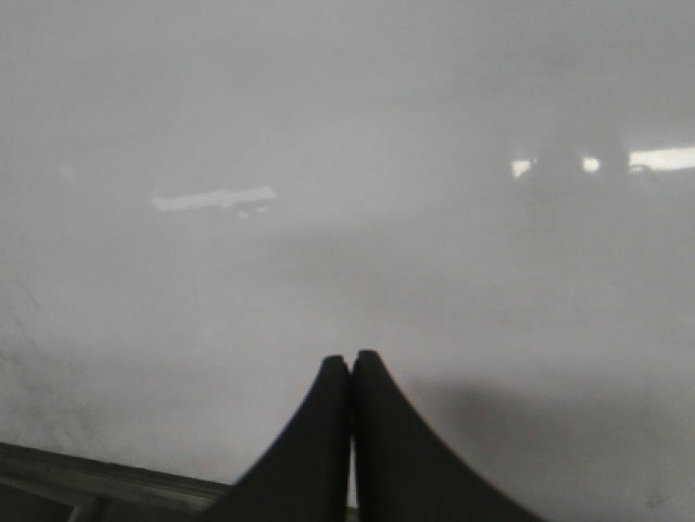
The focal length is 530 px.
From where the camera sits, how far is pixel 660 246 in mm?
157

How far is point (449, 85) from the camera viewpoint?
0.557 ft

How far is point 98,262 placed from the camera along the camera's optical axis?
0.251 m

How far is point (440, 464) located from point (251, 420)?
18.0cm

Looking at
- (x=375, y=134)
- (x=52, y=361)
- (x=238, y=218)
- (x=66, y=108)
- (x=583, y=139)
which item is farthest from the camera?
(x=52, y=361)

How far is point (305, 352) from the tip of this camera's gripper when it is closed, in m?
0.102

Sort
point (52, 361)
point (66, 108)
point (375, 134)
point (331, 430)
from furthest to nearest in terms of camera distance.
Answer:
1. point (52, 361)
2. point (66, 108)
3. point (375, 134)
4. point (331, 430)

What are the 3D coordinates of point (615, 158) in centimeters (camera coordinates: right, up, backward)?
(7.7, 2.7, -15.6)

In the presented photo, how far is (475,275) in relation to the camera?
181mm

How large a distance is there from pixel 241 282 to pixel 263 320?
1.8 centimetres

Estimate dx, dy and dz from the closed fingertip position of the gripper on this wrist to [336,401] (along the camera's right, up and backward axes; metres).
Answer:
(-0.003, 0.006, 0.025)

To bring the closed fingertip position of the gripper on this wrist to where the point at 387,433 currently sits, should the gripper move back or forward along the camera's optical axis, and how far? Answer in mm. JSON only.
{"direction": "back", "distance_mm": 35}

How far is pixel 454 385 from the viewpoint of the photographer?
0.639 feet

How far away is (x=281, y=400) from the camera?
228 mm

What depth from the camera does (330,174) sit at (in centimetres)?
19.3

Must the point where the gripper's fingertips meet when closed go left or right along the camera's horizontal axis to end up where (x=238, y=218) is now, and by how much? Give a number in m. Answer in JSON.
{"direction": "left", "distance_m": 0.046}

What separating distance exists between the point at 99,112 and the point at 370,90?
125mm

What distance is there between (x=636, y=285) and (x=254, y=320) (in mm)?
142

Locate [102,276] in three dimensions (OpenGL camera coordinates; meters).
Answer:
(-0.118, -0.013, -0.253)

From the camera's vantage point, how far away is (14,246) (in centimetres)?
27.2

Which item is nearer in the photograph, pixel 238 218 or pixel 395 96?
pixel 395 96

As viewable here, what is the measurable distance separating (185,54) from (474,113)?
11.3 centimetres

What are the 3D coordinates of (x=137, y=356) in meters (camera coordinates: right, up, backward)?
(-0.103, -0.051, -0.256)

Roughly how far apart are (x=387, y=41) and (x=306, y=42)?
0.029m

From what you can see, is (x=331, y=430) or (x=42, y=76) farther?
(x=42, y=76)

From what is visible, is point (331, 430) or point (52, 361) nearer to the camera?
point (331, 430)

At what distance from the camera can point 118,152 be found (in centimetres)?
23.0
